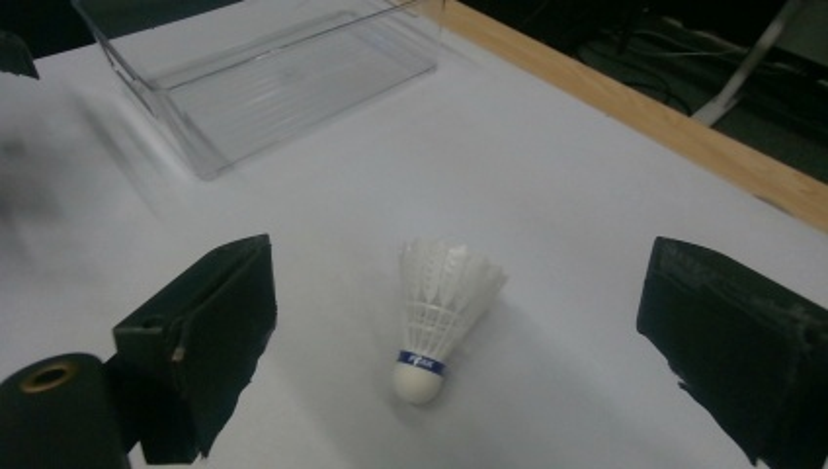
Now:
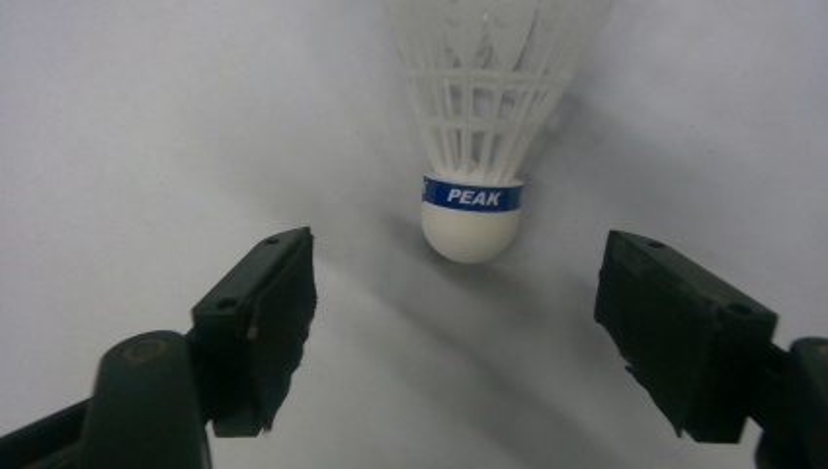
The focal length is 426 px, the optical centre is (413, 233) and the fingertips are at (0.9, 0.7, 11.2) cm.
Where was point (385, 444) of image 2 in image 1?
out of view
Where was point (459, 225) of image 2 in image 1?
[411, 374]
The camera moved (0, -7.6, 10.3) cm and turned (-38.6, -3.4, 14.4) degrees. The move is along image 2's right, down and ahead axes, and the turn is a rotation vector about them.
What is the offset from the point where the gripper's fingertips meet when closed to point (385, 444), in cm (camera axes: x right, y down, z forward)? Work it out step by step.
Match in image 1: out of view, so can't triangulate
Depth by eye ≈ 13.0 cm
Right of the camera = (x − centre x) × depth / focal length = (385 − 413) × 13.0 / 426 = -0.9 cm
Down from the camera = (y − centre y) × depth / focal length = (444 − 233) × 13.0 / 426 = 6.4 cm
From the fingertips = (right, down, depth) − fingertips = (-0.9, 6.4, 13.0) − (0.9, 0.7, 11.2) = (-1.8, 5.7, 1.8) cm
Is that point where the fingertips would close? no
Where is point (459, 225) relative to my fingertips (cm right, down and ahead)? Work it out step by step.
Match in image 1: (411, 374)
Lens distortion: small
Corrected for the turn = (411, 374) rotated by (38.6, 3.4, -14.4) degrees = (435, 71)
Disparity in y = 71 − 225 = -154 px
Pixels from centre = 71 − 233 = -162 px
Depth = (focal length × move down − pixels from centre × move ahead) / disparity = (426 × (-7.6) − (-162) × 10.3) / (-154) = (-3237.6 − (-1668.6)) / (-154) = -1569 / (-154) = 10.2 cm
Right of the camera = (x − centre x) × depth / focal length = (459 − 413) × 10.2 / 426 = 1.1 cm
Down from the camera = (y − centre y) × depth / focal length = (225 − 233) × 10.2 / 426 = -0.2 cm
From the fingertips = (right, down, depth) − fingertips = (1.1, -0.2, 10.2) − (0.9, 0.7, 11.2) = (0.2, -0.9, -1.0) cm
Is that point where the fingertips would close? maybe
